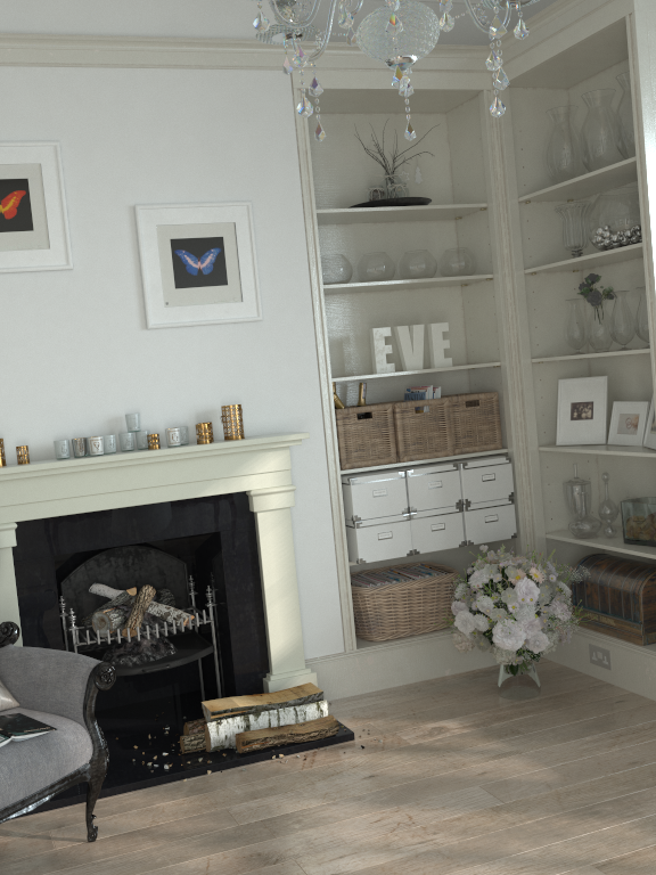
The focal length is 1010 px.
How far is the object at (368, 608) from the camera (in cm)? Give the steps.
Opposite edges: (371, 569), (376, 639)
True size ~ 32.3 cm
Size in pixels = sqrt((376 - 371)**2 + (639 - 569)**2) = 70 px
Depth = focal length * true size / size in pixels = 1010 * 32.3 / 70 = 466.0 cm
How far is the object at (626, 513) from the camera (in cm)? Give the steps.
Opposite edges: (623, 496), (626, 532)
True size ~ 16.2 cm
Size in pixels = sqrt((626 - 623)**2 + (532 - 496)**2) = 36 px
Depth = focal length * true size / size in pixels = 1010 * 16.2 / 36 = 454.5 cm
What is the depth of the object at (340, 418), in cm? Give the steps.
Opposite edges: (335, 384), (342, 463)
True size ~ 36.1 cm
Size in pixels = sqrt((342 - 335)**2 + (463 - 384)**2) = 79 px
Depth = focal length * true size / size in pixels = 1010 * 36.1 / 79 = 461.5 cm
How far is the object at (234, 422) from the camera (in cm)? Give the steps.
Opposite edges: (230, 404), (234, 440)
True size ~ 14.6 cm
Size in pixels = sqrt((234 - 230)**2 + (440 - 404)**2) = 36 px
Depth = focal length * true size / size in pixels = 1010 * 14.6 / 36 = 409.6 cm
